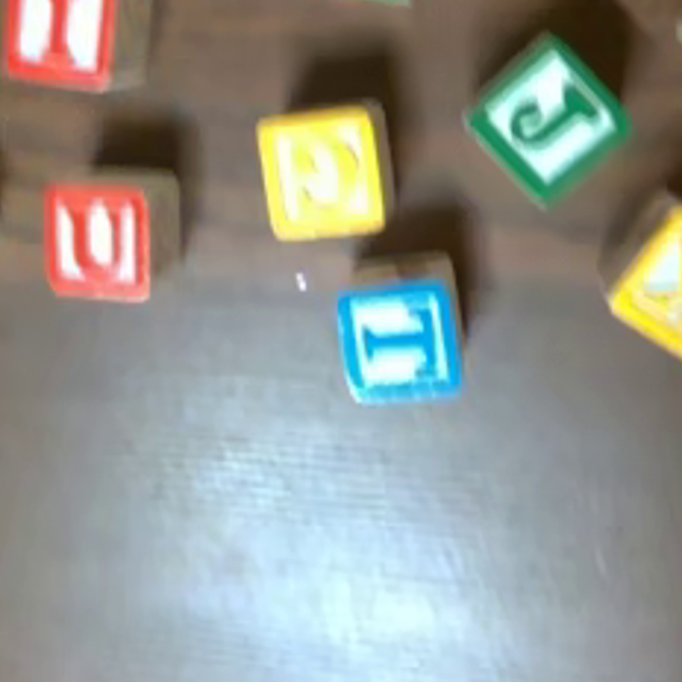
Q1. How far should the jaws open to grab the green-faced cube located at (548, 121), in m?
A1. 0.032 metres

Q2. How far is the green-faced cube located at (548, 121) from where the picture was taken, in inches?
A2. 9.2 inches

